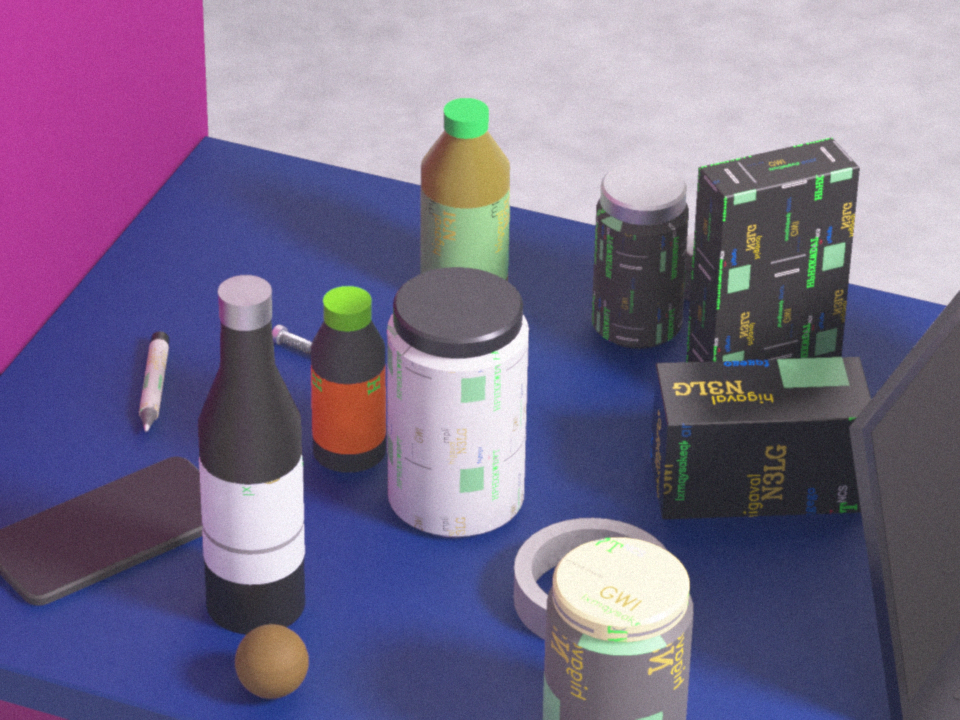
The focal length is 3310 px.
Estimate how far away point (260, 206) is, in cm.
234.9
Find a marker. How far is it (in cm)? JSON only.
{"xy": [154, 378], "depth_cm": 216.3}
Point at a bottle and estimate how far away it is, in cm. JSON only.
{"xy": [348, 384], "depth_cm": 206.5}
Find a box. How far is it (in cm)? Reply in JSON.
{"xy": [756, 437], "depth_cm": 203.8}
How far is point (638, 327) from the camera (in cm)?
220.0
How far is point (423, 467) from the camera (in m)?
2.022
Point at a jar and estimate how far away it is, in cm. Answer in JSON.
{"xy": [456, 401], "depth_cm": 198.6}
